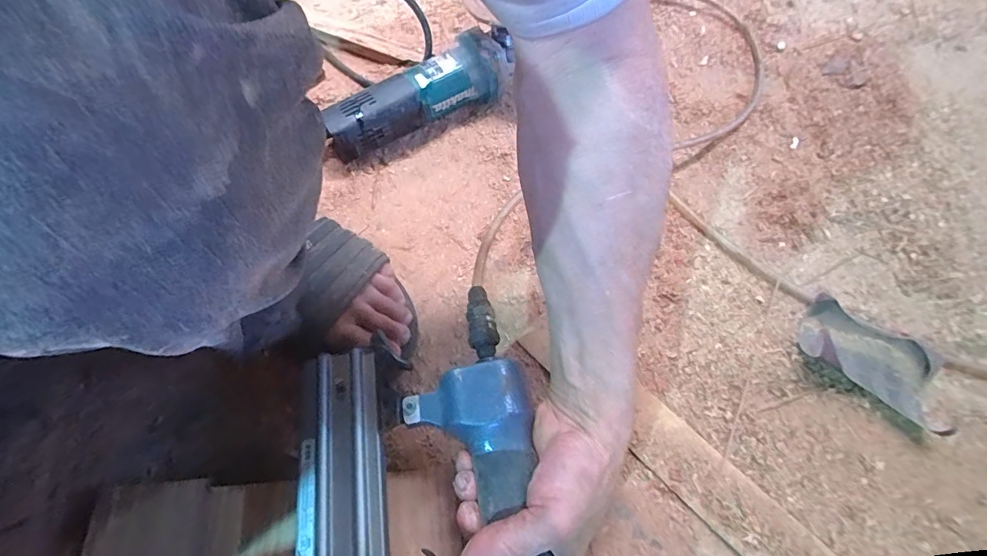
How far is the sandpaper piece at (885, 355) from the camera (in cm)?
40.3
